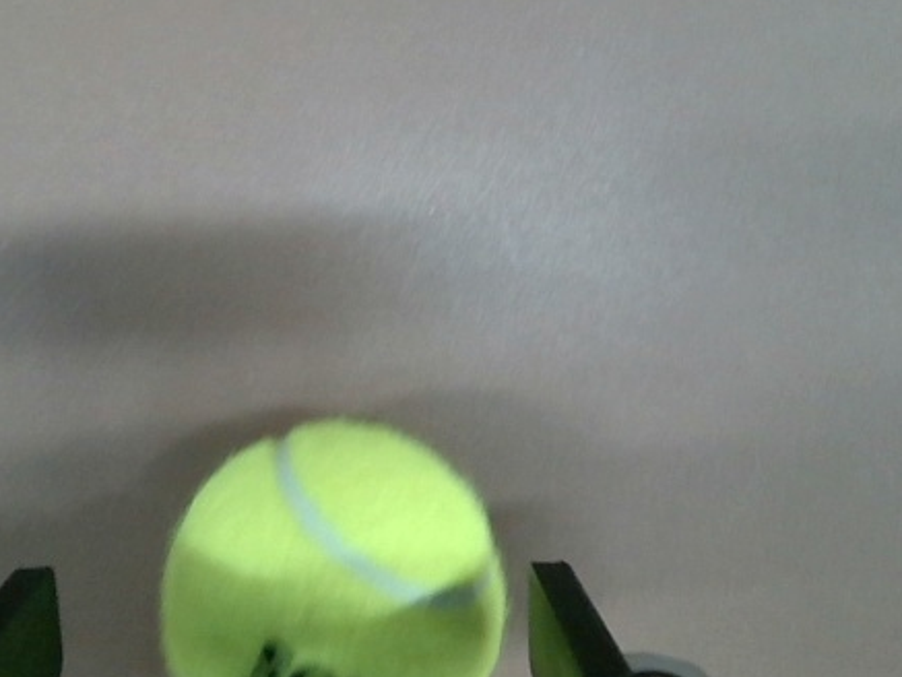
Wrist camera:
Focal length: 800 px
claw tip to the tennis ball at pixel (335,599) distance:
0.024 m
